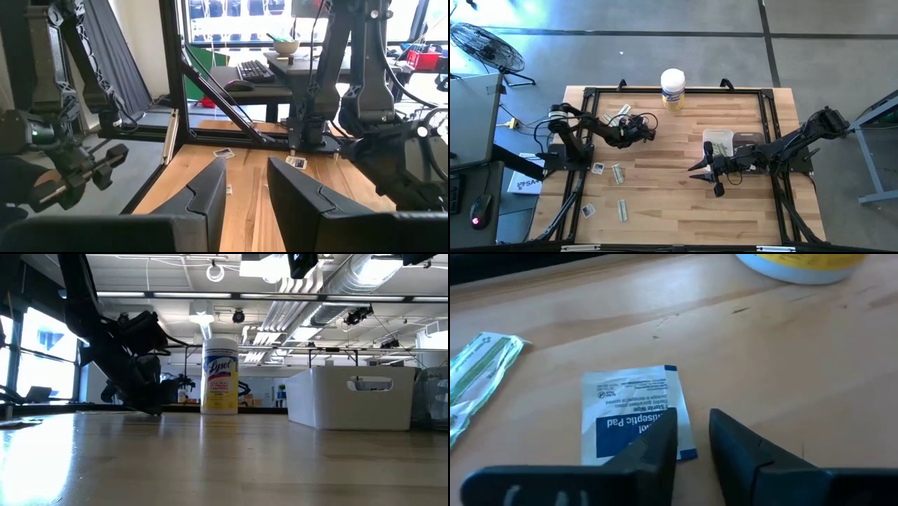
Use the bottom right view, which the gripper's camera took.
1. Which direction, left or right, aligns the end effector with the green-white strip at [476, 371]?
The answer is left.
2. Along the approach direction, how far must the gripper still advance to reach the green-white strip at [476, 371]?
About 2.4 centimetres.
